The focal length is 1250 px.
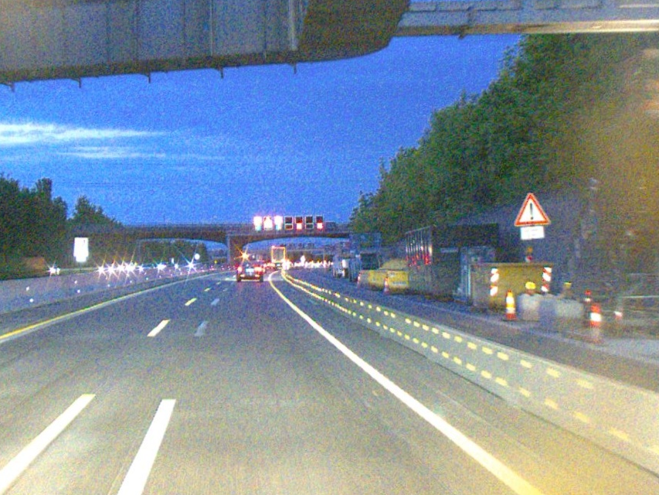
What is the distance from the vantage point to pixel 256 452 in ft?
32.6

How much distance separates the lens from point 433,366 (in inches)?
718

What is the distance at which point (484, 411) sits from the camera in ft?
41.8

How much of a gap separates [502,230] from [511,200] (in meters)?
3.20

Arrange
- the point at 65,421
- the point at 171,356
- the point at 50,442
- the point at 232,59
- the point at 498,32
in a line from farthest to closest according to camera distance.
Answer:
the point at 498,32
the point at 232,59
the point at 171,356
the point at 65,421
the point at 50,442

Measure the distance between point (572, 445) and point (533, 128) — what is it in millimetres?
35950

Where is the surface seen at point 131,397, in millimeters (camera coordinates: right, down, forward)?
(-2187, 1577, 13684)

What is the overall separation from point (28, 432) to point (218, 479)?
2854mm

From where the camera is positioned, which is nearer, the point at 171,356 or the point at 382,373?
the point at 382,373

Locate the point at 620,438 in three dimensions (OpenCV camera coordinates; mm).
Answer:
(2290, 1441, 9994)

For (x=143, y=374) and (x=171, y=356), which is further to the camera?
(x=171, y=356)

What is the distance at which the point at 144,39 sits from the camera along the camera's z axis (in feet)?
76.6

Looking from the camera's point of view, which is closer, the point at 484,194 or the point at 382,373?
the point at 382,373

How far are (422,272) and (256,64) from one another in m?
25.9

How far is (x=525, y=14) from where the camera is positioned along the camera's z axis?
28.3m

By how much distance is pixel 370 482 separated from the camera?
341 inches

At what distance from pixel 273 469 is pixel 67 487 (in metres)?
1.67

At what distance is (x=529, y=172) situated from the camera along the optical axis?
171 ft

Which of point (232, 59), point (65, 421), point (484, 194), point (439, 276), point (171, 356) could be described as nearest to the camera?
point (65, 421)

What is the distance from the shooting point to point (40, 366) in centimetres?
1745

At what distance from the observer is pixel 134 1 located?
77.0ft

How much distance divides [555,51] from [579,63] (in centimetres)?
99

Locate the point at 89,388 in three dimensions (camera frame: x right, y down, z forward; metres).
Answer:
(-2.85, 1.59, 14.62)
